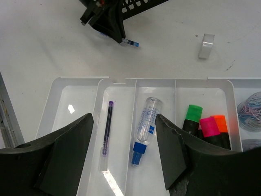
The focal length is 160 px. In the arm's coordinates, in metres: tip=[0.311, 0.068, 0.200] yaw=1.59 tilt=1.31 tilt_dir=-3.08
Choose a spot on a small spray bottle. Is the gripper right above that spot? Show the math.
Small spray bottle: pixel (147, 122)
Spot straight below the gripper: (139, 144)
Error right in the picture ≈ 0.015 m
Error up in the picture ≈ 0.039 m
Picture right, in the arm's axes = (cos(yaw), sin(yaw)) = (cos(1.59), sin(1.59)) = (-0.019, 1.000)
Picture up, in the arm's axes = (-sin(yaw), cos(yaw)) = (-1.000, -0.019)
Move = error right × picture right + error up × picture up = 0.015 × (-0.019, 1.000) + 0.039 × (-1.000, -0.019) = (-0.039, 0.014) m
New position = tip + move = (0.311, 0.068) + (-0.039, 0.014) = (0.272, 0.082) m
Length of the move = √((-0.039)² + 0.014²) = 0.041 m
Lined up (within 0.02 m)? 0.041 ≥ 0.02, so no
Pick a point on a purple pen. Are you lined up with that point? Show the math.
Purple pen: pixel (108, 126)
Spot straight below the gripper: (139, 144)
Error right in the picture ≈ -0.067 m
Error up in the picture ≈ 0.040 m
Picture right, in the arm's axes = (cos(yaw), sin(yaw)) = (cos(1.59), sin(1.59)) = (-0.019, 1.000)
Picture up, in the arm's axes = (-sin(yaw), cos(yaw)) = (-1.000, -0.019)
Move = error right × picture right + error up × picture up = -0.067 × (-0.019, 1.000) + 0.040 × (-1.000, -0.019) = (-0.039, -0.068) m
New position = tip + move = (0.311, 0.068) + (-0.039, -0.068) = (0.272, 0.000) m
Length of the move = √((-0.039)² + (-0.068)²) = 0.078 m
Lined up (within 0.02 m)? 0.078 ≥ 0.02, so no
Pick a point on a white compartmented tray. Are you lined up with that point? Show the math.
White compartmented tray: pixel (81, 79)
Spot straight below the gripper: (139, 144)
Error right in the picture ≈ -0.130 m
Error up in the picture ≈ 0.146 m
Picture right, in the arm's axes = (cos(yaw), sin(yaw)) = (cos(1.59), sin(1.59)) = (-0.019, 1.000)
Picture up, in the arm's axes = (-sin(yaw), cos(yaw)) = (-1.000, -0.019)
Move = error right × picture right + error up × picture up = -0.130 × (-0.019, 1.000) + 0.146 × (-1.000, -0.019) = (-0.144, -0.133) m
New position = tip + move = (0.311, 0.068) + (-0.144, -0.133) = (0.167, -0.065) m
Length of the move = √((-0.144)² + (-0.133)²) = 0.196 m
Lined up (within 0.02 m)? 0.196 ≥ 0.02, so no
